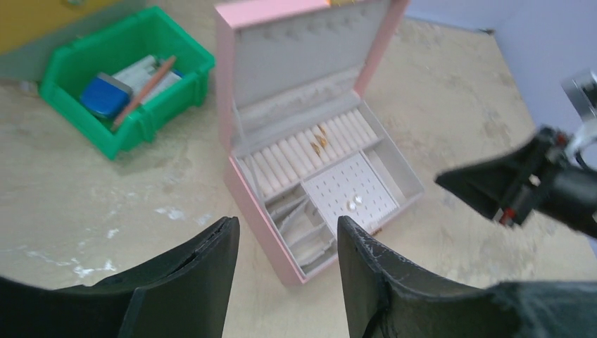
Q1. Please estimate how far the box lid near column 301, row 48 lies ahead of the gripper tips along its pointing axis. I need it in inches. Round it.
A1. 9 inches.

